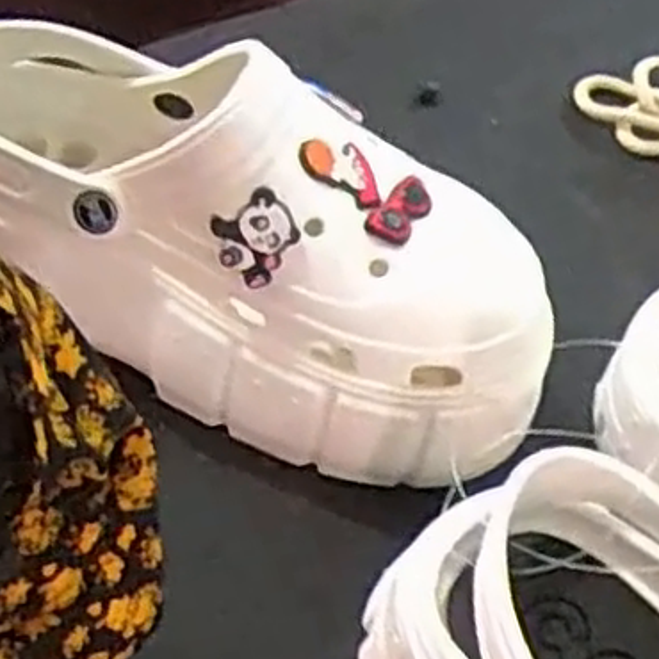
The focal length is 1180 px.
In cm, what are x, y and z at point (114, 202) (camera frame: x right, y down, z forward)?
(-7.5, -4.4, 41.2)

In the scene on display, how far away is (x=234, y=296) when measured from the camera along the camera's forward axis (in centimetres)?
41.4

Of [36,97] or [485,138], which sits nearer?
[36,97]

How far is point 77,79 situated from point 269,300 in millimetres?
127

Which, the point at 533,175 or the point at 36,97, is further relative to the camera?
the point at 533,175

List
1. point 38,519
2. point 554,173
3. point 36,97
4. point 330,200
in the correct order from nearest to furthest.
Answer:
point 38,519, point 330,200, point 36,97, point 554,173

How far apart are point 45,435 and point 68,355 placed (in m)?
0.05

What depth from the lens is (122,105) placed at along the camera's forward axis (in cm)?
46.0

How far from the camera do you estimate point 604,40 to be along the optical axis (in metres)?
0.62

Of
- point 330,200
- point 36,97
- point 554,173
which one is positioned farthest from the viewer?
point 554,173

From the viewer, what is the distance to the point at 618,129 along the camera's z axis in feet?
1.87

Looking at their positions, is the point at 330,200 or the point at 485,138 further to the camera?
the point at 485,138

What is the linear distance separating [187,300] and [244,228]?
4.2 cm

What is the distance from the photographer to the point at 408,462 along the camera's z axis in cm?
41.8

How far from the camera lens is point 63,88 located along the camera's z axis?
462 mm

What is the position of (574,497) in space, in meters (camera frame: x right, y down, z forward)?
(0.073, 0.051, 0.355)

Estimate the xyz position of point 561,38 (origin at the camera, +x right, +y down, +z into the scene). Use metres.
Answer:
(0.120, -0.150, 0.614)

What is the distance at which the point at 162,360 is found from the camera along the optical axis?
438 millimetres

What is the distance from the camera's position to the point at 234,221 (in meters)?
0.40

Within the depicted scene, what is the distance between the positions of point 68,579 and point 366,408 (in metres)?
0.21

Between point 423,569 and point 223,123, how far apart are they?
0.500 feet

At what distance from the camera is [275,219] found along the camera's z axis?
391mm

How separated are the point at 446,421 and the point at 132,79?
0.18 meters
